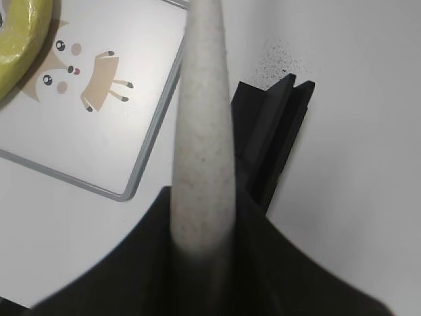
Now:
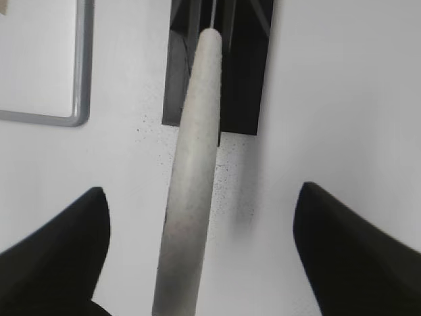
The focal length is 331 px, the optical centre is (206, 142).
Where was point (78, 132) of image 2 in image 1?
[125, 206]
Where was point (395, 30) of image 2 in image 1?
[368, 199]
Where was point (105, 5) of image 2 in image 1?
[173, 126]
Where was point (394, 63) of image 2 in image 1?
[362, 221]
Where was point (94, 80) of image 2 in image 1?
[150, 173]
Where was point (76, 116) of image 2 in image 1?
[129, 195]
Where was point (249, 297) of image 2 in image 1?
out of view
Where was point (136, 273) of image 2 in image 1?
out of view
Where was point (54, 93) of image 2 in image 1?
[118, 175]
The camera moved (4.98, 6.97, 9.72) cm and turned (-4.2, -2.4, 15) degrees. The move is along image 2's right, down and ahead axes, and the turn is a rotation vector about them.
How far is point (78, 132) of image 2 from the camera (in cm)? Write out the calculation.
Same point in image 1: (125, 206)
Lens distortion: small
Without the rotation = (125, 206) rotated by (4.2, 2.4, -15) degrees = (156, 197)
Parallax in x = 156 - 78 = 78 px
Pixels from centre = 156 - 206 = -50 px
Depth = (focal length * move right - pixels from centre * move ahead) / parallax = (331 * 4.98 - (-50) * 9.72) / 78 = (1648.38 - (-486)) / 78 = 2134.38 / 78 = 27.4 cm
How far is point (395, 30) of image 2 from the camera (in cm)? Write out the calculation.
Same point in image 1: (368, 199)
Lens distortion: small
Without the rotation = (368, 199) rotated by (4.2, 2.4, -15) degrees = (391, 129)
Parallax in y = 129 - 30 = 99 px
Pixels from centre = 129 - 142 = -13 px
Depth = (focal length * move down - pixels from centre * move ahead) / parallax = (331 * 6.97 - (-13) * 9.72) / 99 = (2307.07 - (-126.36)) / 99 = 2433.43 / 99 = 24.6 cm
